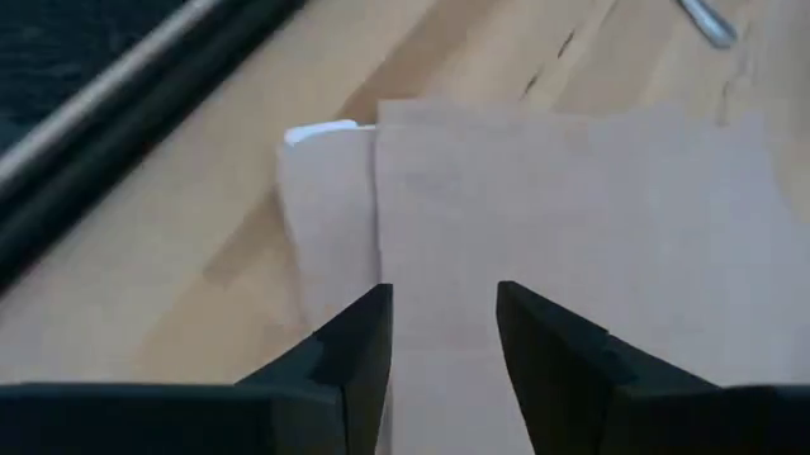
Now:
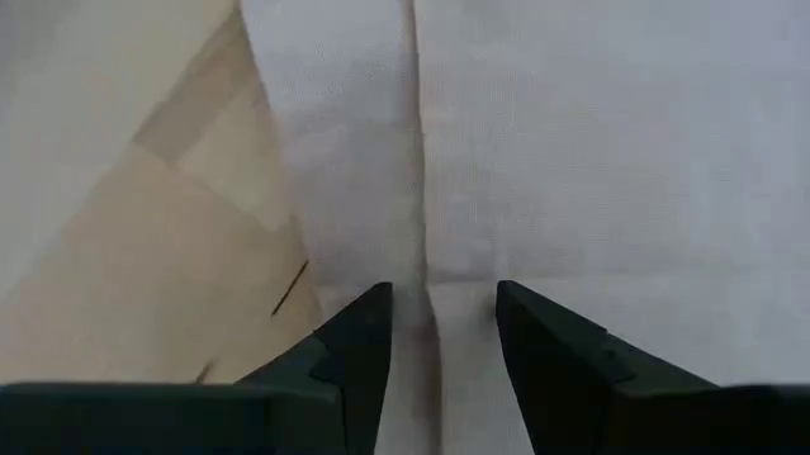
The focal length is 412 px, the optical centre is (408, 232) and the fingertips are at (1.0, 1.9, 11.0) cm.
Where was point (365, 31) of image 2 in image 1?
[347, 194]
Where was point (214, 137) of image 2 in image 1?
[254, 268]
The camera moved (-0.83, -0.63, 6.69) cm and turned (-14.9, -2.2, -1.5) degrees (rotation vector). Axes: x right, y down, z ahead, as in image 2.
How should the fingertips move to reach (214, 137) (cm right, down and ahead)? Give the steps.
In image 1: (254, 268)
Lens distortion: small
Without the rotation = (254, 268) rotated by (14.9, 2.2, 1.5) degrees = (271, 156)
Parallax in x = 271 - 214 = 57 px
Pixels from centre = 271 - 408 = -137 px
Depth = (focal length * move right - pixels from centre * move ahead) / parallax = (412 * (-0.83) - (-137) * 6.69) / 57 = (-341.96 - (-916.53)) / 57 = 574.57 / 57 = 10.1 cm
Right of the camera = (x - centre x) * depth / focal length = (214 - 408) * 10.1 / 412 = -4.8 cm
Down from the camera = (y - centre y) * depth / focal length = (137 - 232) * 10.1 / 412 = -2.3 cm
From the fingertips = (right, down, depth) - fingertips = (-4.8, -2.3, 10.1) - (1.0, 1.9, 11.0) = (-5.8, -4.2, -0.9) cm
Is that point where the fingertips would close? no
